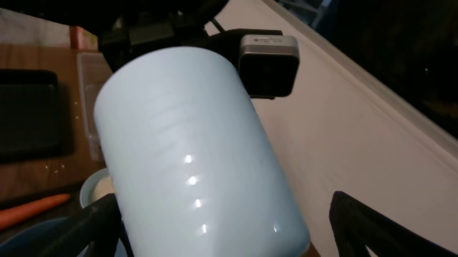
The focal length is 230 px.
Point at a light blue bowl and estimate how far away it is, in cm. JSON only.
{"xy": [89, 184], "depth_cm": 45.9}
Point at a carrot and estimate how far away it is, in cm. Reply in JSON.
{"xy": [18, 213], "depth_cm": 39.6}
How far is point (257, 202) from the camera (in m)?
0.073
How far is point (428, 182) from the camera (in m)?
0.384
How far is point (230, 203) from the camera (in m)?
0.069
